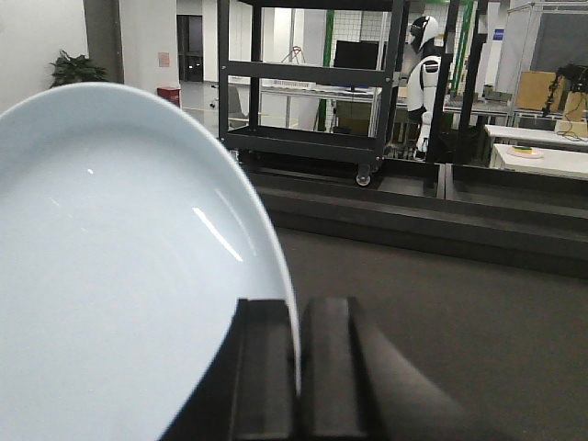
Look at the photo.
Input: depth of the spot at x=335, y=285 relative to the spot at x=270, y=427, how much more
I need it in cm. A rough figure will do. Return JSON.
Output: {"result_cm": 78}
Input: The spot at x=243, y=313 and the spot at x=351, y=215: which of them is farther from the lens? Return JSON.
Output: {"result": "spot at x=351, y=215"}
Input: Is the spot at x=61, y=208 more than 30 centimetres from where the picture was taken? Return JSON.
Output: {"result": false}
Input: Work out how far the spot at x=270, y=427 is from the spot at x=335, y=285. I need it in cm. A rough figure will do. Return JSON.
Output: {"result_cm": 80}
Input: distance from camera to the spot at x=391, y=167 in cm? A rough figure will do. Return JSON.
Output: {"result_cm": 181}
